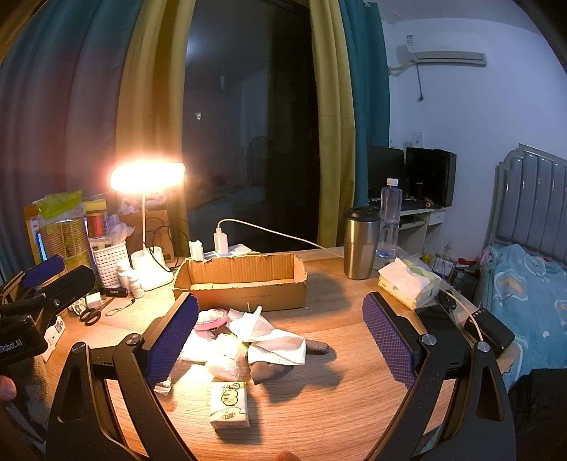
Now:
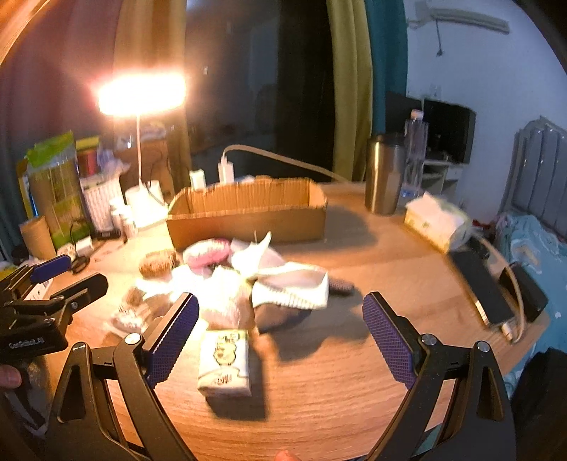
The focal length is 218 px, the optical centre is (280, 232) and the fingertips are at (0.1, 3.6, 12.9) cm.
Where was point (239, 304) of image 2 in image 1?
[238, 362]
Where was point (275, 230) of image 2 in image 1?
[264, 302]
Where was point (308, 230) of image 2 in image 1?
[292, 300]
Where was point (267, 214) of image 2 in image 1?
[258, 289]
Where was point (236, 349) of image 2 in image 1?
[237, 395]
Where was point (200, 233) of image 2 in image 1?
[202, 303]
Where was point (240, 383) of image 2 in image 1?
[242, 418]
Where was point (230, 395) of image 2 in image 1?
[234, 426]
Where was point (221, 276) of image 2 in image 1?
[222, 340]
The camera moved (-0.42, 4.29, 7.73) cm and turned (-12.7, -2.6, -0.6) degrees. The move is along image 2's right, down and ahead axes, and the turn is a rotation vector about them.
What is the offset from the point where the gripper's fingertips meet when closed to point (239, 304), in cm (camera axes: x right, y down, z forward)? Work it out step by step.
Same point in image 1: (238, 362)
Lens distortion: too large to triangulate
Depth by eye ≈ 23.1 cm
Right of the camera ≈ -4.6 cm
Down from the camera ≈ 8.1 cm
Offset = (right, down, depth) − fingertips = (-4.6, 8.1, 23.1) − (0.1, 3.6, 12.9) = (-4.7, 4.5, 10.2) cm
Between the fingers? no
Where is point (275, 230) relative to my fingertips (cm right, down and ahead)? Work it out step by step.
Same point in image 1: (264, 302)
Lens distortion: too large to triangulate
Depth by eye ≈ 33.2 cm
Right of the camera = (x − centre x) × depth / focal length = (275 − 280) × 33.2 / 218 = -0.8 cm
Down from the camera = (y − centre y) × depth / focal length = (230 − 232) × 33.2 / 218 = -0.3 cm
Offset = (right, down, depth) − fingertips = (-0.8, -0.3, 33.2) − (0.1, 3.6, 12.9) = (-0.9, -3.9, 20.3) cm
Between the fingers? no
